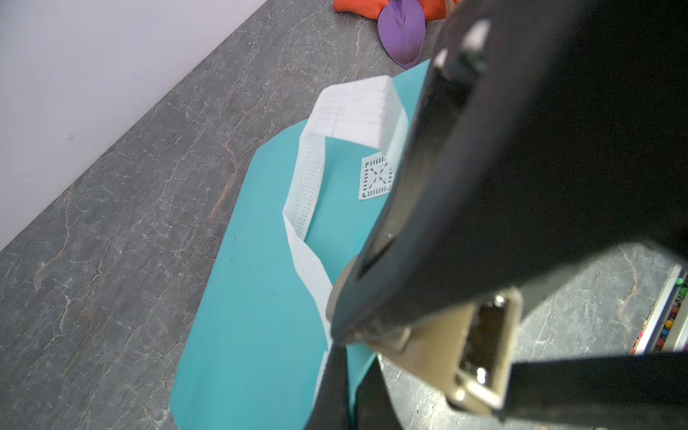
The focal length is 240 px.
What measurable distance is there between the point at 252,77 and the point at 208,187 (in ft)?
0.58

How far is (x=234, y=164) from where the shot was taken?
1.150 ft

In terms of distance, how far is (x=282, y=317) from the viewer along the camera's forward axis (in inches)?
5.66

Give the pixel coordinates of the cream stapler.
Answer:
(447, 342)

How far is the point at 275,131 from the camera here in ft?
1.18

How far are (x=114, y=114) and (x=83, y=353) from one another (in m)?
0.30

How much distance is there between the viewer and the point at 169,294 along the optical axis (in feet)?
1.03

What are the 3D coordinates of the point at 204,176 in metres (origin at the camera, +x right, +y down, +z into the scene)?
(-0.205, -0.048, 0.347)

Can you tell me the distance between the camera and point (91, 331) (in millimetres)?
305

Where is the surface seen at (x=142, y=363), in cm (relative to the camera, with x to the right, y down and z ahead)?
(-25.2, 17.5, 29.7)

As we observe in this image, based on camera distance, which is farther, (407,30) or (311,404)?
(407,30)

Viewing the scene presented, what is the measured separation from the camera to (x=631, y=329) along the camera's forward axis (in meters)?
0.29

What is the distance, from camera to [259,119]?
0.37 metres

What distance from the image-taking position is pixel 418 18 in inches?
14.47

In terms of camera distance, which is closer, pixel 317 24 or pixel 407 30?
pixel 407 30

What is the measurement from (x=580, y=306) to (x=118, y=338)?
1.907ft

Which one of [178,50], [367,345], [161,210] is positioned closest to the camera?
[367,345]

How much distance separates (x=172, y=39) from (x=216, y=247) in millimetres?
286
